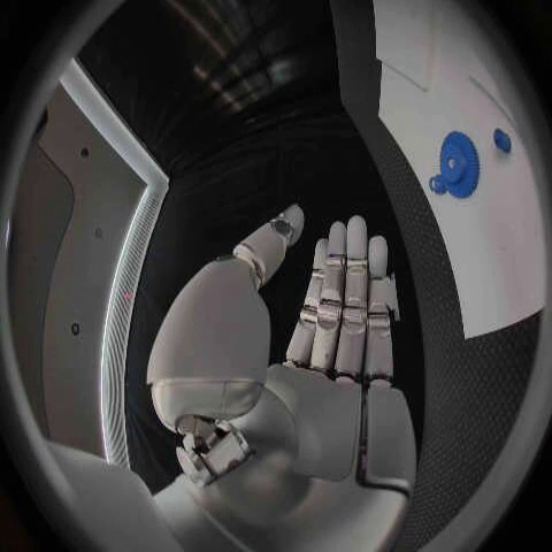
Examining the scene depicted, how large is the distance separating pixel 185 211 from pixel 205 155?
0.537 metres

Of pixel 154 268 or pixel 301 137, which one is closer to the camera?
pixel 301 137

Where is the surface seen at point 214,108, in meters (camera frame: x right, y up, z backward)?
(-0.528, 1.111, -0.955)

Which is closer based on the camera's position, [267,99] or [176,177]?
[267,99]

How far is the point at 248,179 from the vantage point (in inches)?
34.28

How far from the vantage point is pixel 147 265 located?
1306 millimetres

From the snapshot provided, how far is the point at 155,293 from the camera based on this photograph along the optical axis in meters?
1.083

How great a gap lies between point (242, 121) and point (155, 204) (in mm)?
1291

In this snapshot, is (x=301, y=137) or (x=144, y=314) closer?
(x=301, y=137)

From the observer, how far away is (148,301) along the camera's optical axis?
1.123 m

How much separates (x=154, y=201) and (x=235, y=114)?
4.164 feet

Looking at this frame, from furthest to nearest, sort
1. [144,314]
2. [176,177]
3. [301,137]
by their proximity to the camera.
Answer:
[176,177], [144,314], [301,137]

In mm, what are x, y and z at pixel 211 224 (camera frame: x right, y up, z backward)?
(-427, 262, -925)

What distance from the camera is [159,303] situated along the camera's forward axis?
102.6 centimetres

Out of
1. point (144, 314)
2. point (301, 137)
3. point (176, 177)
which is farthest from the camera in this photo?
point (176, 177)

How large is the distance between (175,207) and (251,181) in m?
0.968

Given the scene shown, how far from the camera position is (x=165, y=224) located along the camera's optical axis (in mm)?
1320

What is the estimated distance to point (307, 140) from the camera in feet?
2.460

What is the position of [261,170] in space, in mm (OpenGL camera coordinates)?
(-98, 497, -844)

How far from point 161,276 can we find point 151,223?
773mm

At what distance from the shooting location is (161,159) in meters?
1.402

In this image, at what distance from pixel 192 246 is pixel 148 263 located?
82.7cm

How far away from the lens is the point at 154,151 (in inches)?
50.75
